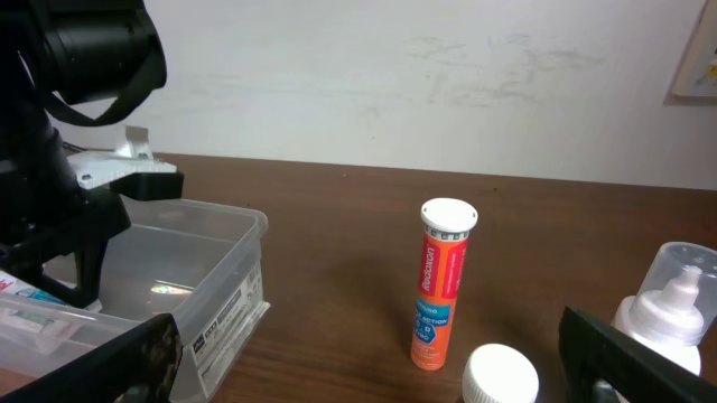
Q: If you were aiming the camera, would you swing it right or left to put the white spray bottle at column 672, row 305 dead centre? Answer in JSON.
A: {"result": "right"}
Q: In a horizontally flipped print of this photo, which half, left or right, should you tell a friend to check for the white cap at column 501, row 376? Answer in JSON.
A: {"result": "left"}
Q: A person faces the camera. To push the white spray bottle at column 672, row 305 toward the orange tube, which way should they slide it, their right or left? Answer in JSON.
A: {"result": "right"}
Q: If you ran np.fliplr on the photo, which side would the white cap at column 501, row 376 appear on, right or left? Answer in JSON.
A: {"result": "left"}
Q: Which of the orange tube or the white cap at column 501, row 376 sits with a smaller gap to the image's lower border? Answer in JSON.
A: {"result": "the white cap"}
